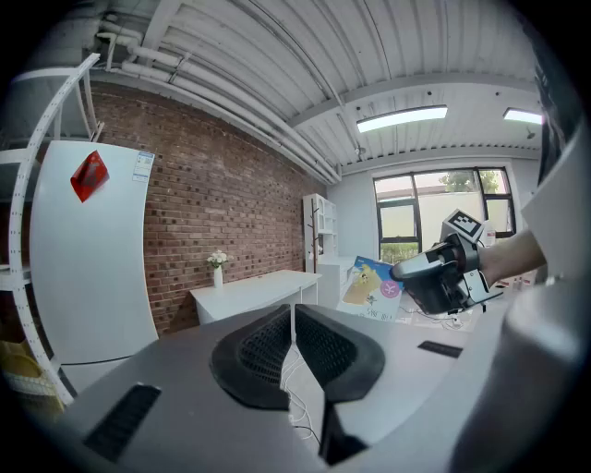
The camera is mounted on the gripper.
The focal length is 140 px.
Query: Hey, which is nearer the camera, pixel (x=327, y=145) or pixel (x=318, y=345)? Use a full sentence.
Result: Of pixel (x=318, y=345) and pixel (x=327, y=145), the one nearer the lens is pixel (x=318, y=345).
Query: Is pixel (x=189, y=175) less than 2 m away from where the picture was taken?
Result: Yes
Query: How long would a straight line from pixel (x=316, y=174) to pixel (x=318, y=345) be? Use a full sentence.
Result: The Euclidean distance from pixel (x=316, y=174) to pixel (x=318, y=345) measures 3.20 m.
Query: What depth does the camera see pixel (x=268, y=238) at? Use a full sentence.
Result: Pixel (x=268, y=238) has a depth from the camera of 1.76 m.
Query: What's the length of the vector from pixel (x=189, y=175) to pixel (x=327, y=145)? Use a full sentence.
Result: The 3D distance between pixel (x=189, y=175) and pixel (x=327, y=145) comes to 2.43 m.
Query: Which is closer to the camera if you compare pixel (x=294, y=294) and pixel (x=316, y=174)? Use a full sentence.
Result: Comparing how far pixel (x=294, y=294) and pixel (x=316, y=174) are from the camera, the nearer is pixel (x=294, y=294).
